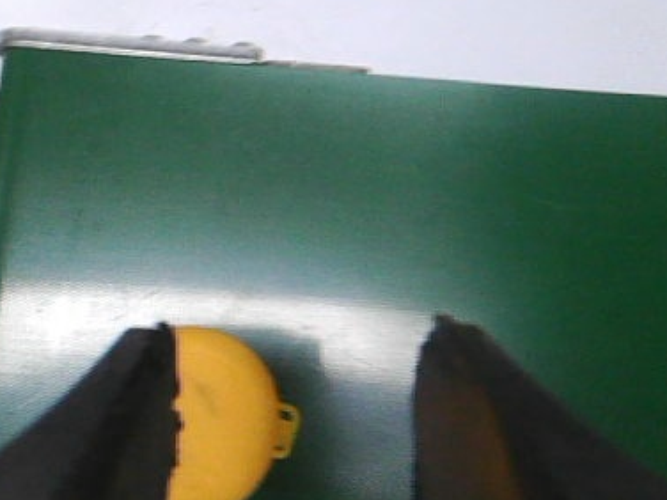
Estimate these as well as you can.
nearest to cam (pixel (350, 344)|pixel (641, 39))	pixel (350, 344)
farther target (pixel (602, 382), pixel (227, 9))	pixel (227, 9)
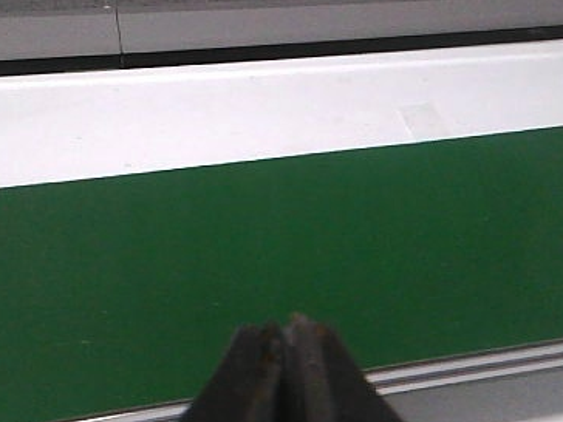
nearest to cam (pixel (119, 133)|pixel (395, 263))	pixel (395, 263)
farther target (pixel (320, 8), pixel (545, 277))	pixel (320, 8)
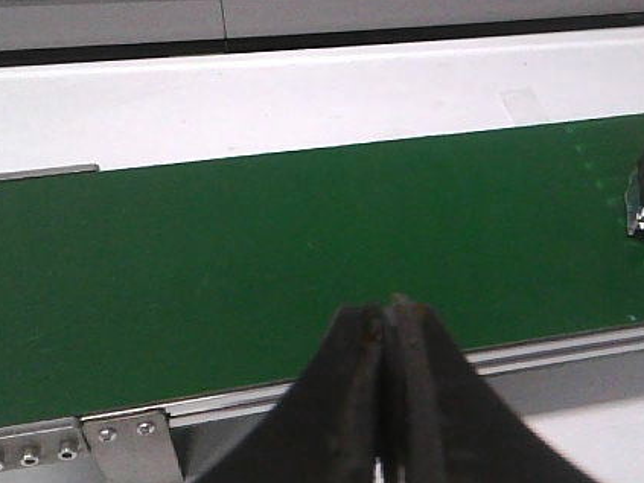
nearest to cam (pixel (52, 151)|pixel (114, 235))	pixel (114, 235)
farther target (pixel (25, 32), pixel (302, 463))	pixel (25, 32)
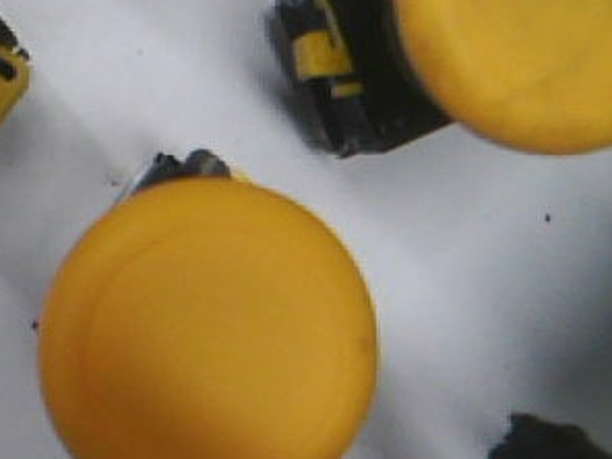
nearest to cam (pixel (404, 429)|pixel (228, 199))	pixel (228, 199)
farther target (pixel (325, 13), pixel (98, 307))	pixel (325, 13)
